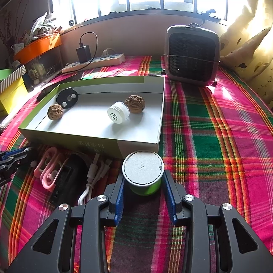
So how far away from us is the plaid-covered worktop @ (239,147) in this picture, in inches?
5.4

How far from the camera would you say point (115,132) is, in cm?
17.3

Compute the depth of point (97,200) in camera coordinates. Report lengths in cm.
7.6

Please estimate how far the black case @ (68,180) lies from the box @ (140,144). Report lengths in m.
0.080

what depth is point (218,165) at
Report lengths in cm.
12.6

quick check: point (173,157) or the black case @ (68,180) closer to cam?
black case @ (68,180)

